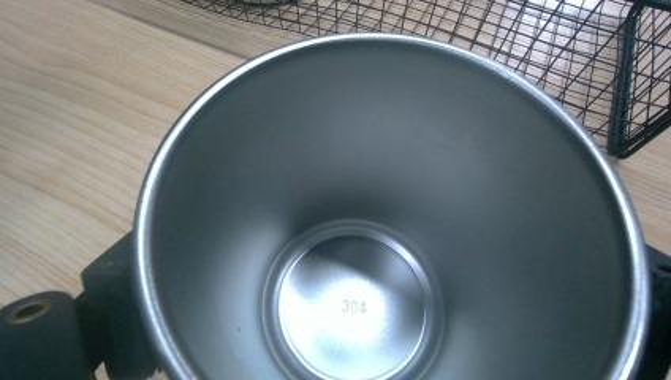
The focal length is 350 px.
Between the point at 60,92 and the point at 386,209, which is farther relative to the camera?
the point at 60,92

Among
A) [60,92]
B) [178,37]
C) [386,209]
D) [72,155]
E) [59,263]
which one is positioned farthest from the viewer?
[178,37]

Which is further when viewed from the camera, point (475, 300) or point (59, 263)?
point (59, 263)

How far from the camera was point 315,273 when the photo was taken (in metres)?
0.13

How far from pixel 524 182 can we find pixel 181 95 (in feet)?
0.65

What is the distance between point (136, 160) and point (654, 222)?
27.1cm

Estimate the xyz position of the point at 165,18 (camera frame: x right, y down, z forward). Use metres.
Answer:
(-0.123, -0.124, 0.247)

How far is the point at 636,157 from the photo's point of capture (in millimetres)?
190

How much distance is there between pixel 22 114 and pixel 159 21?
0.346 ft

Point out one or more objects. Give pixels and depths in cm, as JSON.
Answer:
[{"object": "steel cup", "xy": [380, 197], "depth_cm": 11.9}]

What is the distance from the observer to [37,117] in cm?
20.2

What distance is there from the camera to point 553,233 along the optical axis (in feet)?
0.26

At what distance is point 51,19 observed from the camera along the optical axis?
0.806ft

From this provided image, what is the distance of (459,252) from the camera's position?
0.11 m

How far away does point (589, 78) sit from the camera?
0.725 feet

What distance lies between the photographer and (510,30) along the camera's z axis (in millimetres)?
223

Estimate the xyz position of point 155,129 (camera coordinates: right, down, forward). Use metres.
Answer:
(-0.103, -0.035, 0.198)

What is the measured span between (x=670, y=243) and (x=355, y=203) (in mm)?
162
